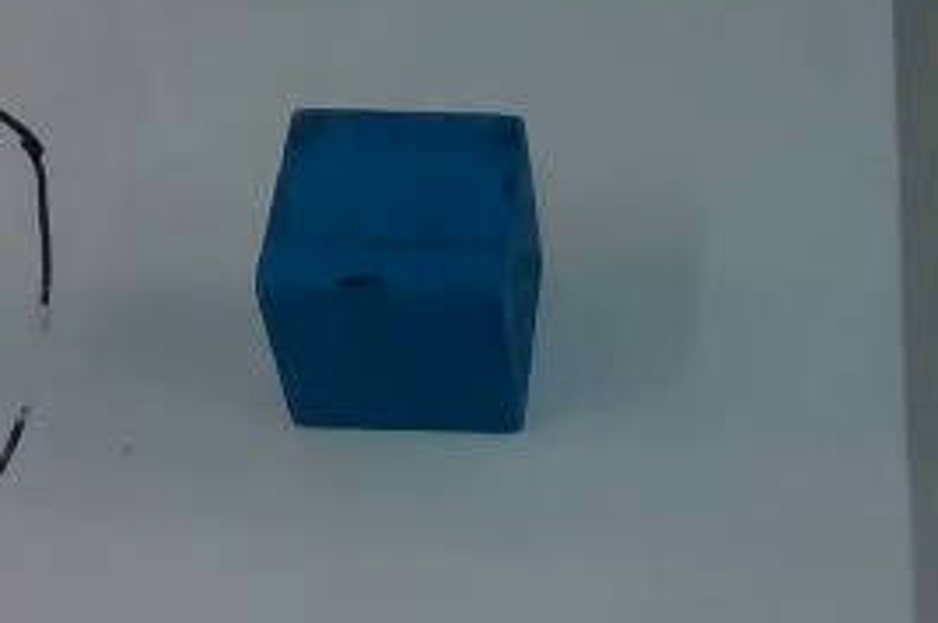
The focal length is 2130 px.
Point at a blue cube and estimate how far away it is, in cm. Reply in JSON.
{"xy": [397, 278], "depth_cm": 41.9}
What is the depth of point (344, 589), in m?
0.435
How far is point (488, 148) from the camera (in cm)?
44.0
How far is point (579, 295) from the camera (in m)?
0.483
